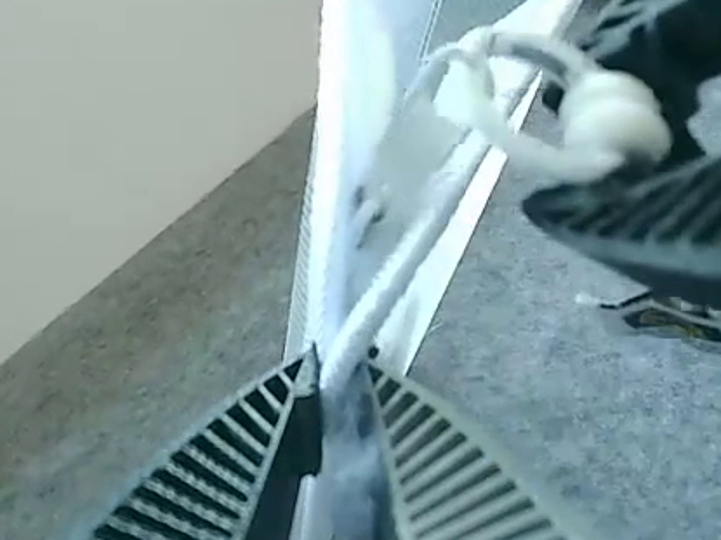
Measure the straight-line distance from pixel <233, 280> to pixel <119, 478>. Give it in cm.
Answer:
That's roughly 13.3 centimetres.
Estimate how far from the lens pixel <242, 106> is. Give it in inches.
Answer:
Approximately 20.9 inches.
